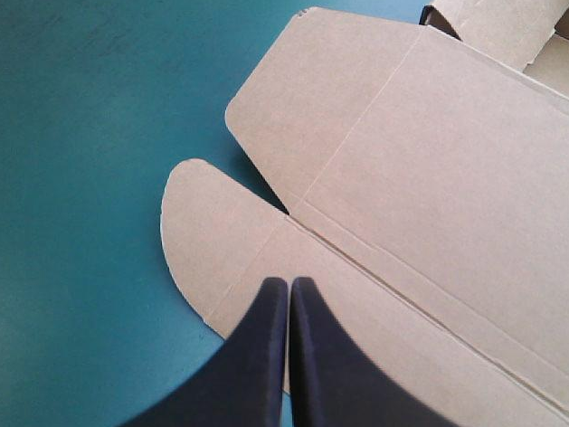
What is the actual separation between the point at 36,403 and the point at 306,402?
11.80 inches

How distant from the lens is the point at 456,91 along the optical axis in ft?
1.10

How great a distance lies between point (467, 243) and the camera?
322 millimetres

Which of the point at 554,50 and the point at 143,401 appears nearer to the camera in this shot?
the point at 143,401

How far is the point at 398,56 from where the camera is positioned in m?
0.35

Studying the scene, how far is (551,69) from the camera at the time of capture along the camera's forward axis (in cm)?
44.5

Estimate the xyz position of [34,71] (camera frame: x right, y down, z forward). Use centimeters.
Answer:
(-23.7, -13.4, 42.1)

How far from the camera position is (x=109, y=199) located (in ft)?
1.21

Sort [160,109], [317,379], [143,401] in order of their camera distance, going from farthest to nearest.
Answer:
[160,109] > [143,401] > [317,379]

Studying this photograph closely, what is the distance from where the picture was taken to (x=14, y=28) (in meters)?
0.44

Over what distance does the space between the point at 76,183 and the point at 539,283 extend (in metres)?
0.36

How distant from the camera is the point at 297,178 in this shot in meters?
0.36

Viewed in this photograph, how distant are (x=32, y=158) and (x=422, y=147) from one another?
32.1 centimetres

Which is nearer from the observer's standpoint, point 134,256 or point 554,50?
point 134,256

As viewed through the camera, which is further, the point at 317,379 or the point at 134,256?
the point at 134,256

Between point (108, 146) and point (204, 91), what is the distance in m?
0.10

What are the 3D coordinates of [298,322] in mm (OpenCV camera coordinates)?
(3, 23, 96)

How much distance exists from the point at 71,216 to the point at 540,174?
35.6cm

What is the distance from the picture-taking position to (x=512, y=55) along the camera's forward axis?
1.238 ft

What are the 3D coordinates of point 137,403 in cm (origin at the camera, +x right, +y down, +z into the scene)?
(-9.7, 12.5, 30.4)

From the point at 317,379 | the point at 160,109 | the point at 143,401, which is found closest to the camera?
the point at 317,379

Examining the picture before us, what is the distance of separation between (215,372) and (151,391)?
0.26m

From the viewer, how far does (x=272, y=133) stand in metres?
0.37
